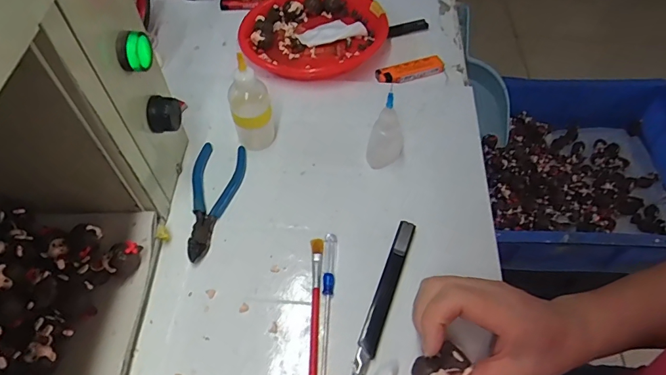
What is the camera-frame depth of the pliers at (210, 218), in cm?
41.5
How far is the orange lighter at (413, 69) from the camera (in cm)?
52.0
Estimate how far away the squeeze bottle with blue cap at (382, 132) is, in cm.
41.5
